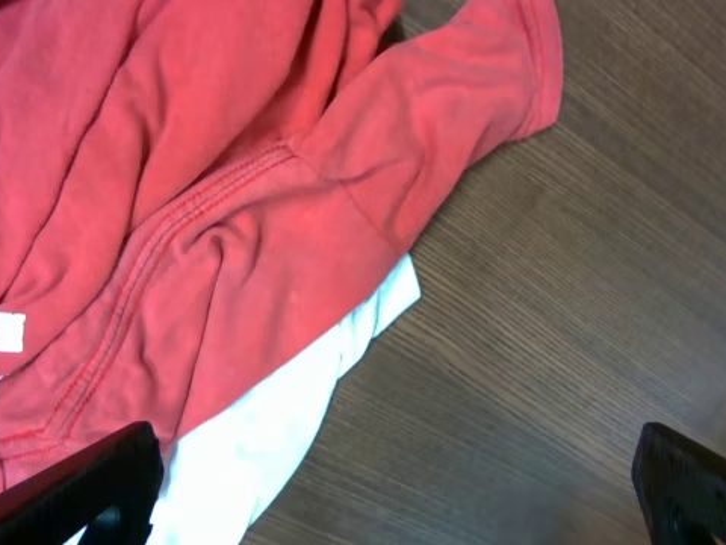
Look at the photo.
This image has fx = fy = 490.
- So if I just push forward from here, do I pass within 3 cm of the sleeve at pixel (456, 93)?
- no
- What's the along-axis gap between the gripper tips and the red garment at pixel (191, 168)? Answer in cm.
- 11 cm
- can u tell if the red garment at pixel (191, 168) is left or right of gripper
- left
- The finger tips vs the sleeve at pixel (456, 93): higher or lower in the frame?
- lower
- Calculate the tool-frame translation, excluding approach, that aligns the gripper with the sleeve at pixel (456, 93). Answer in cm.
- right by 2 cm / up by 5 cm
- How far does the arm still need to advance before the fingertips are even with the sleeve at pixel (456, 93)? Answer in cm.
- 14 cm
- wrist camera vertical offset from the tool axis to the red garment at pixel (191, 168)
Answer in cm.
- up by 3 cm
